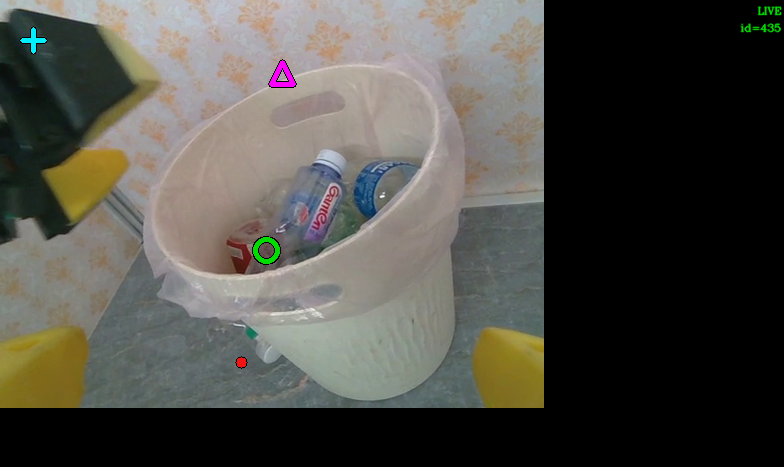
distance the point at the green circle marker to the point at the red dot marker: 0.255 m
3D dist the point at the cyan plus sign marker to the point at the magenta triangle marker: 0.410 m
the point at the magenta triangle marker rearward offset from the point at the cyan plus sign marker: 0.376 m
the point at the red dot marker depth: 0.553 m
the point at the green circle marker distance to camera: 0.378 m
